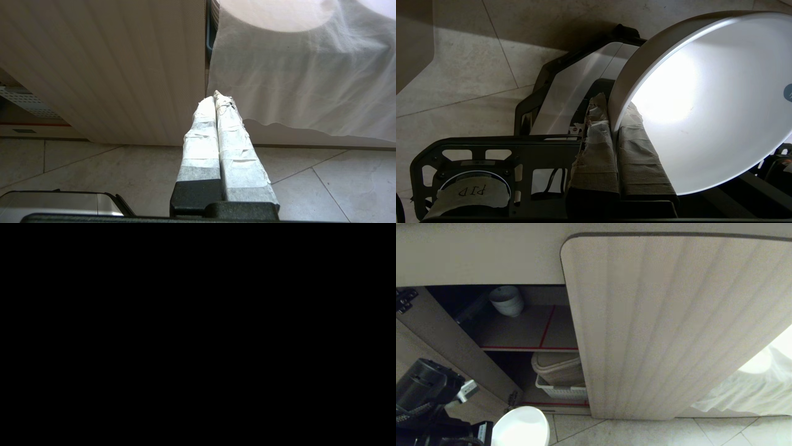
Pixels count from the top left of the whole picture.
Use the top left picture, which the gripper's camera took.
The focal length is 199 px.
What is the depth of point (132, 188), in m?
0.67
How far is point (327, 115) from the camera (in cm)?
49.0
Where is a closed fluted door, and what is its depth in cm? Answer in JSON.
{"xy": [108, 68], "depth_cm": 38.2}
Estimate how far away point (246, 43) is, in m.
0.35
